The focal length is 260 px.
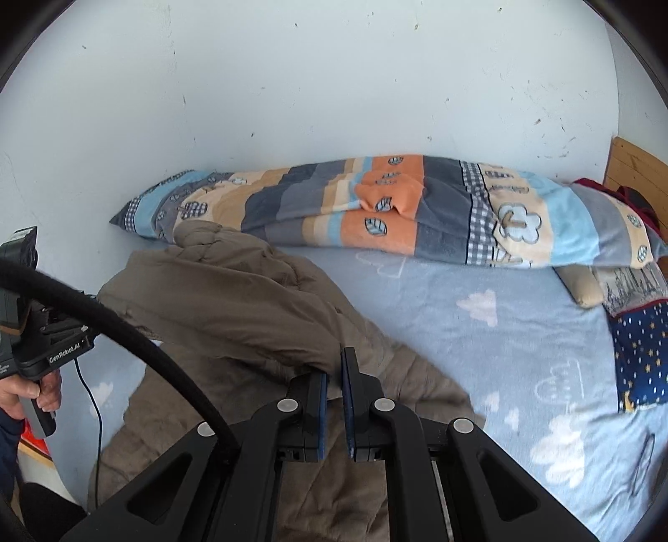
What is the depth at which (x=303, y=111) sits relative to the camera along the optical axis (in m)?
0.808

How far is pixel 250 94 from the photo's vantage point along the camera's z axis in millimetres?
795

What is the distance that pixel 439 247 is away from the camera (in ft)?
1.682

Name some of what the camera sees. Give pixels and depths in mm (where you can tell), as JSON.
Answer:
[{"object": "olive-brown padded coat", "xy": [234, 300]}, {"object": "pale blue cloud-print bed sheet", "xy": [480, 346], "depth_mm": 367}]

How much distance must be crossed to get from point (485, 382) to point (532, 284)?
289 mm

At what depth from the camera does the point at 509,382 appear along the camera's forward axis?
0.993 ft

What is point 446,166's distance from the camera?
0.650 meters

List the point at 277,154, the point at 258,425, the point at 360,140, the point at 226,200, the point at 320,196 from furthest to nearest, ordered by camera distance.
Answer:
the point at 277,154, the point at 360,140, the point at 226,200, the point at 320,196, the point at 258,425

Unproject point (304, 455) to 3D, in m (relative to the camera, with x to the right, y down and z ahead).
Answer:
(-0.008, 0.049, 0.062)

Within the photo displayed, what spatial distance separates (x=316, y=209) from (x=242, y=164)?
0.693 m

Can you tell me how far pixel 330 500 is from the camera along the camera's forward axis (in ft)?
0.600

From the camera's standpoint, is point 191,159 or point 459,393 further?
point 191,159

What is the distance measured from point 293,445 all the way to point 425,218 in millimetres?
524

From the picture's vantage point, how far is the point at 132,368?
0.403m

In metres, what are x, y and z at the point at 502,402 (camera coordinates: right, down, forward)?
(0.250, 0.169, 0.283)

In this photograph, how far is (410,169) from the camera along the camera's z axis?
0.688 meters

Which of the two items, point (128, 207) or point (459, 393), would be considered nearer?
point (459, 393)

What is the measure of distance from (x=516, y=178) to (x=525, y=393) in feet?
1.820
